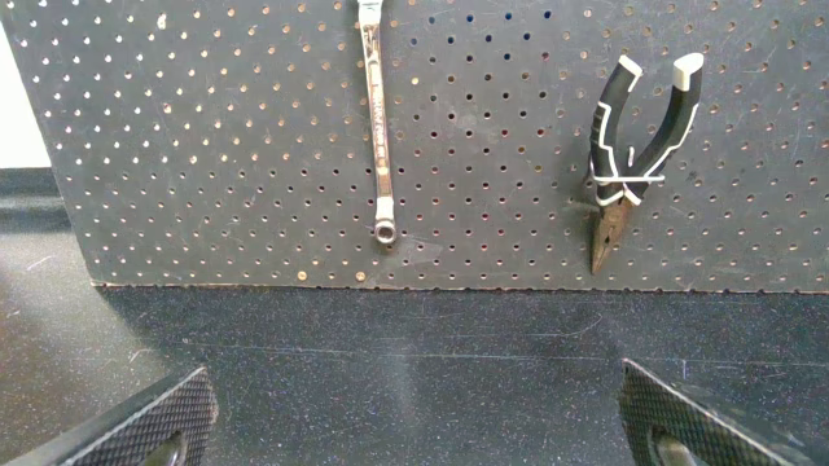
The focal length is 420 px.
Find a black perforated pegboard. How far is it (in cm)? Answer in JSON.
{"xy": [197, 96], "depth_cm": 32.2}
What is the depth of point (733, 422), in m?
0.067
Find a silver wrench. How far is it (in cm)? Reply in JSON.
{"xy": [369, 45], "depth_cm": 28.5}
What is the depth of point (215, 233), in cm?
36.5
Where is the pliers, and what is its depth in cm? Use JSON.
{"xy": [623, 175], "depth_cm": 29.4}
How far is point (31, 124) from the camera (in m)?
0.538
